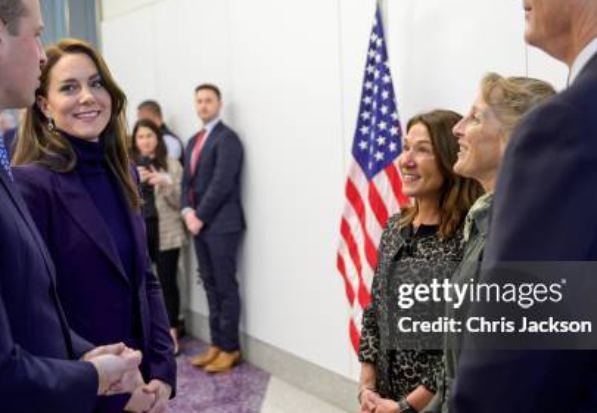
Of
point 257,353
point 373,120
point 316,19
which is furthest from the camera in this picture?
point 257,353

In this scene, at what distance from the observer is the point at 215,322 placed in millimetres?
4928

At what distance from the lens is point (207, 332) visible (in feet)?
17.8

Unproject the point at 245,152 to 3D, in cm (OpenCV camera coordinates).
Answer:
(-33, -34, 474)

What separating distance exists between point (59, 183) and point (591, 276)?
1374mm

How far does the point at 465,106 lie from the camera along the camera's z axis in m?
3.10

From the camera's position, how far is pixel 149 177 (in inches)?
203

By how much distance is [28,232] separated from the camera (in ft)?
4.42

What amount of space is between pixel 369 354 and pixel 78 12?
5.76 metres

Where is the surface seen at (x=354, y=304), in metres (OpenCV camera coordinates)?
(0.25, 0.43, 3.35)

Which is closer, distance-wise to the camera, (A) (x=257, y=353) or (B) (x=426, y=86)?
(B) (x=426, y=86)

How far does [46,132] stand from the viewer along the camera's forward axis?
200 centimetres

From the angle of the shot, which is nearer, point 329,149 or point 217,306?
point 329,149

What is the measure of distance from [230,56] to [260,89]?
1.41 feet

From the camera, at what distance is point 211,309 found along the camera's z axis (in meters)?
4.91

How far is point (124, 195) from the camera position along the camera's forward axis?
2039mm

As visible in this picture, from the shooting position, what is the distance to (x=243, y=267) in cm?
486

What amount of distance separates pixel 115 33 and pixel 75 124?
15.6 ft

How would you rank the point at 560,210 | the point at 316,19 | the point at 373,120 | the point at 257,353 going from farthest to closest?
1. the point at 257,353
2. the point at 316,19
3. the point at 373,120
4. the point at 560,210

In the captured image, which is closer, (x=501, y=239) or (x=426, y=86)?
(x=501, y=239)

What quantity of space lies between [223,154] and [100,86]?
2.56 m

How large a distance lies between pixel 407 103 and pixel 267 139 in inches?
49.7

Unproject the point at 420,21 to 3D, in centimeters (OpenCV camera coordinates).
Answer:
(54, -81, 331)
